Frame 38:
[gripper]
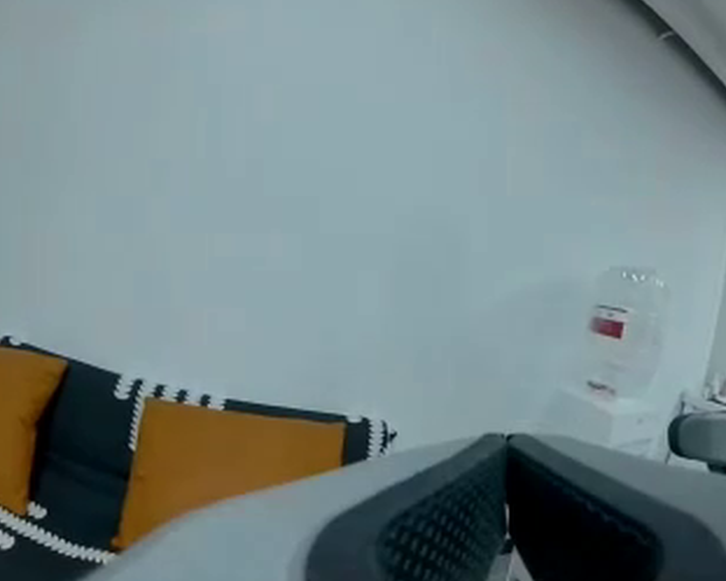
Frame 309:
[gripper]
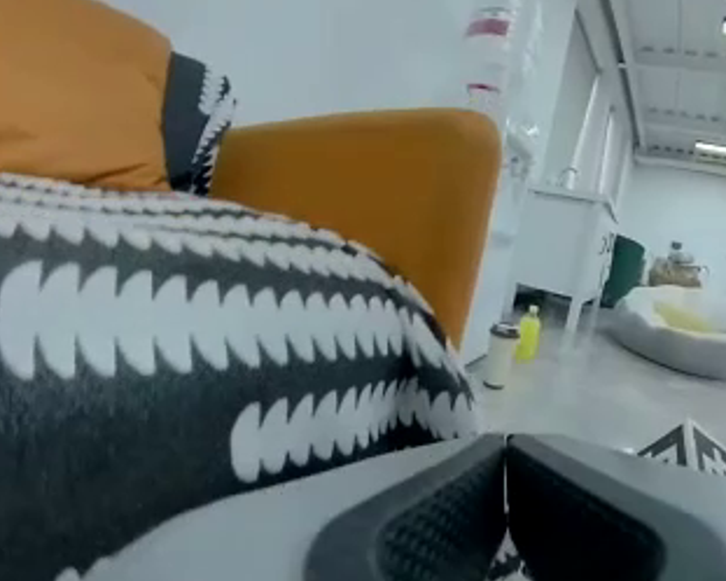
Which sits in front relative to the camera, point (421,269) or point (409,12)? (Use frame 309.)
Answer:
Point (421,269).
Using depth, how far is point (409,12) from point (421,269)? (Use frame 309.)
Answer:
Around 0.978 m.
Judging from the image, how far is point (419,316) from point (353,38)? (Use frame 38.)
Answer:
Around 1.000 m.
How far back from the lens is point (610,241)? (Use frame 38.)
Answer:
Around 1.268 m.
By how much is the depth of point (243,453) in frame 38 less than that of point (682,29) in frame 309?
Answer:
0.883 m.
